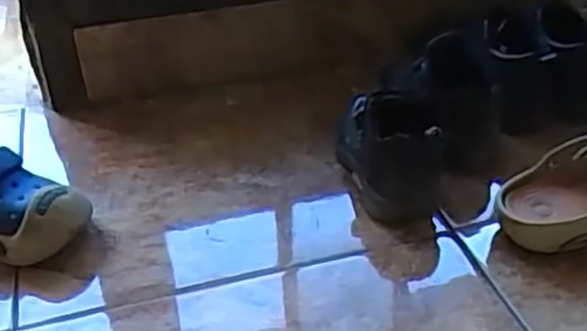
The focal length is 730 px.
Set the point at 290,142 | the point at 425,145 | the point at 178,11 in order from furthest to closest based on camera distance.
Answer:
the point at 178,11, the point at 290,142, the point at 425,145

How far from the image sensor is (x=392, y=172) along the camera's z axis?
701 millimetres

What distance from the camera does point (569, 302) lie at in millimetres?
615

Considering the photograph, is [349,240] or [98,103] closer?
[349,240]

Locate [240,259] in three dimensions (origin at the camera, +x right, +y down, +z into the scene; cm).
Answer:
(-4.9, 8.8, 68.9)

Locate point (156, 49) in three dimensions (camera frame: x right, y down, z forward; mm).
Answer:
(-172, -145, 928)

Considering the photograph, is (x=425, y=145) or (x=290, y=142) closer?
(x=425, y=145)

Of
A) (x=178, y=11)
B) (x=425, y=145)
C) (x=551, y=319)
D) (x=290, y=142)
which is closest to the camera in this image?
(x=551, y=319)

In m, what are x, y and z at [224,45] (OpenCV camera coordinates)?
(-0.087, -0.152, 0.934)

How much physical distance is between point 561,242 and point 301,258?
0.772 feet

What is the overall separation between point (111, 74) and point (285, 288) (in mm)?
426

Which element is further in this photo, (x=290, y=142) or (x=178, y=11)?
(x=178, y=11)

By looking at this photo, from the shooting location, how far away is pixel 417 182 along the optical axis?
70.1 cm

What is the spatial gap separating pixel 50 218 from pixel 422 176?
0.346m

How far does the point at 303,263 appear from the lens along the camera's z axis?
26.81 inches

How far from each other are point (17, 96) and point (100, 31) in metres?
0.260

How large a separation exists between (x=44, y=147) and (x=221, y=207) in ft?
1.424

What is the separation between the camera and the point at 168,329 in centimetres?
60.8

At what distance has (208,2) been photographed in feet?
2.979

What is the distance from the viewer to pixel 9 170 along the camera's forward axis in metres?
0.709

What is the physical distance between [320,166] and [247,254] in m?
0.147

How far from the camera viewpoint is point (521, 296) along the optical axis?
62.4cm

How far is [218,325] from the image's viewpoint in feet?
2.002
